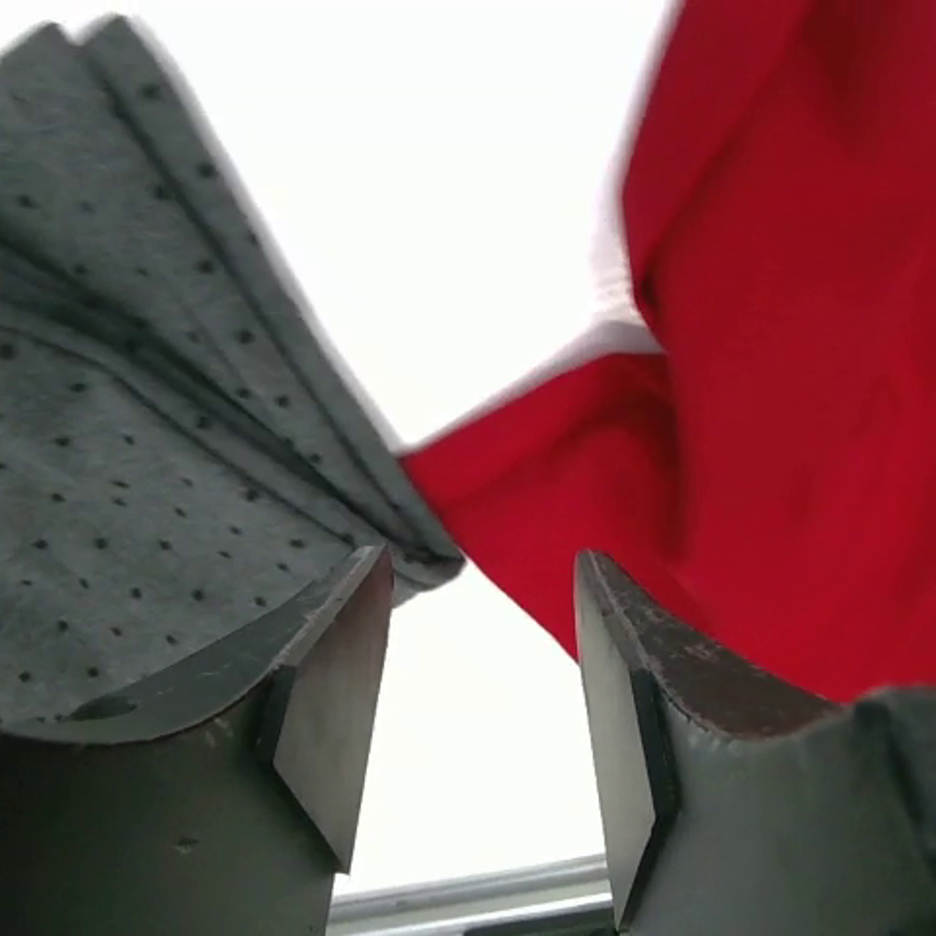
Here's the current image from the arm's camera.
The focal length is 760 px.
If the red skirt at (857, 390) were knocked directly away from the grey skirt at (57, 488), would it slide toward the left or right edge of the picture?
right
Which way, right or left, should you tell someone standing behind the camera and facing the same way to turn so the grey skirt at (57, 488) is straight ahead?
left
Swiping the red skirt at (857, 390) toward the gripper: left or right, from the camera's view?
left
